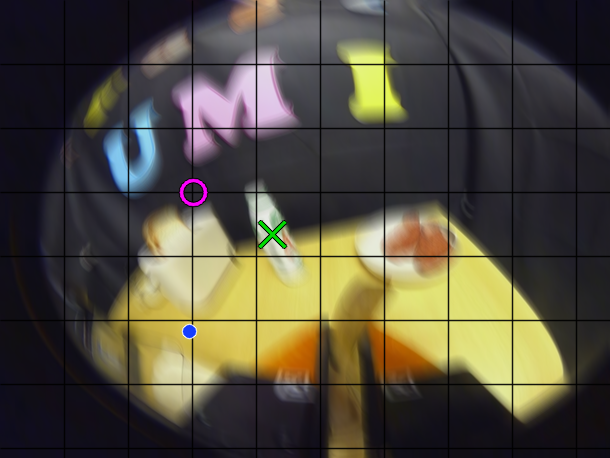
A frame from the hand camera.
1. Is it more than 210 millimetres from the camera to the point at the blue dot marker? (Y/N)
Y
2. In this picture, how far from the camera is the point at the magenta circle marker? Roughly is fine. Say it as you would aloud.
Six hundred six millimetres
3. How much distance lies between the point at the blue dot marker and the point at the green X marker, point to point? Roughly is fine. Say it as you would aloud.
Three hundred two millimetres
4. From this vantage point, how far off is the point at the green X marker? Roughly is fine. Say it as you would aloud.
Three hundred sixty-four millimetres
